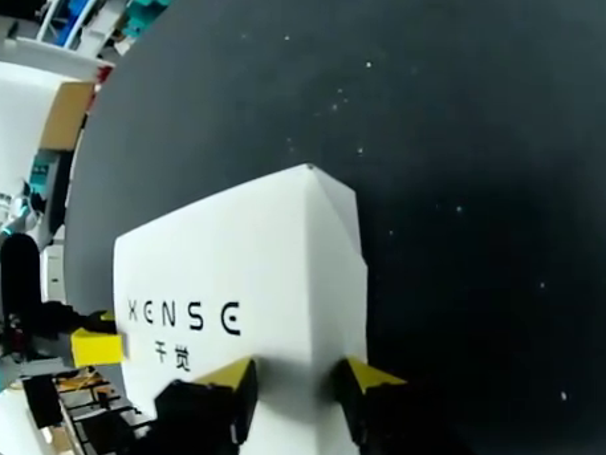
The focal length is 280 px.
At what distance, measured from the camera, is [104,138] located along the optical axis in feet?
1.33

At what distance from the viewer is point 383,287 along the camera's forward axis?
4.91 inches

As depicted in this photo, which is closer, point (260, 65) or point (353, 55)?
point (353, 55)

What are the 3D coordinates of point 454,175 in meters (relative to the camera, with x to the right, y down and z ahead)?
(0.069, -0.025, 0.113)

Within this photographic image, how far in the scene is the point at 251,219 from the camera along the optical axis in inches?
4.68

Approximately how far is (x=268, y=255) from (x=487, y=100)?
13.0 cm

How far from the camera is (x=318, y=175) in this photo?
0.11 m

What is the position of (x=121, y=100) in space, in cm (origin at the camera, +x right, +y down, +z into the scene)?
(-32.6, -24.2, 38.9)

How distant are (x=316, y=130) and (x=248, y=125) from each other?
0.06 meters

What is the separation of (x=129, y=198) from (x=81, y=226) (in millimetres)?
268

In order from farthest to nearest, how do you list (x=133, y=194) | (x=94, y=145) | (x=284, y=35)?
1. (x=94, y=145)
2. (x=133, y=194)
3. (x=284, y=35)

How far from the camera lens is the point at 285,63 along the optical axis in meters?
0.18

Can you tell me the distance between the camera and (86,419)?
1424 mm

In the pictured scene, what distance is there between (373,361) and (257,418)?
6.2cm

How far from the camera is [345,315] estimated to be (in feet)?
0.37

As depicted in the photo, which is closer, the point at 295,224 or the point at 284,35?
the point at 295,224

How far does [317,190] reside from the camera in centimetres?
11.3

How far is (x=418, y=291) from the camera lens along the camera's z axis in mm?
116

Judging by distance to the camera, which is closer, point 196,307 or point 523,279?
point 523,279

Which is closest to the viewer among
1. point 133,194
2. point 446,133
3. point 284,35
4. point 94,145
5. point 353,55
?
point 446,133

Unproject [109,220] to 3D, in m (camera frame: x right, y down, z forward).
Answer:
(-0.270, -0.015, 0.321)

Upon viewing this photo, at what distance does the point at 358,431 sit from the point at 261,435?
5.4 cm

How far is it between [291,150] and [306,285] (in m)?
0.09
